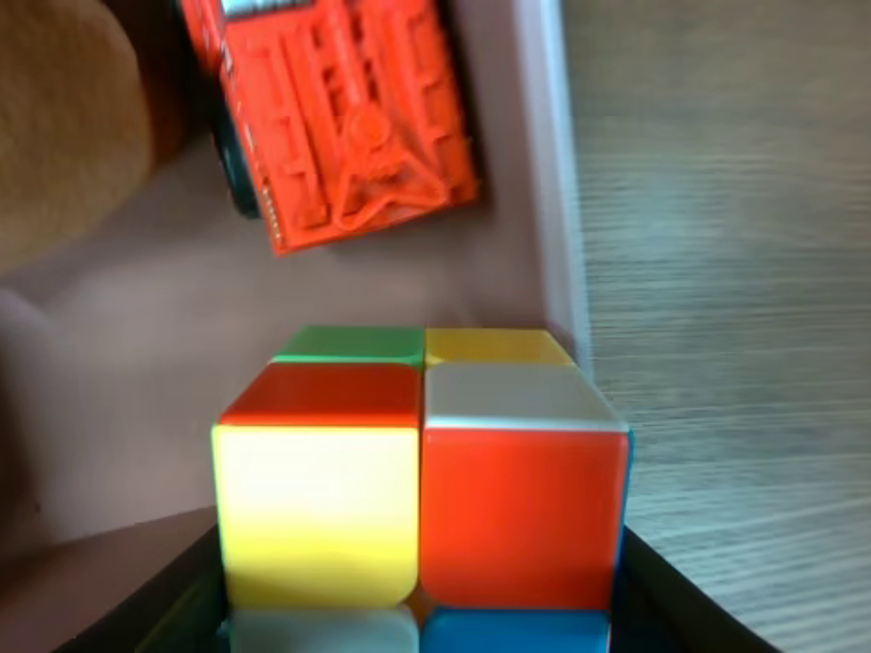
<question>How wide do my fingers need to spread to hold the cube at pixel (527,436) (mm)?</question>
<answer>26</answer>
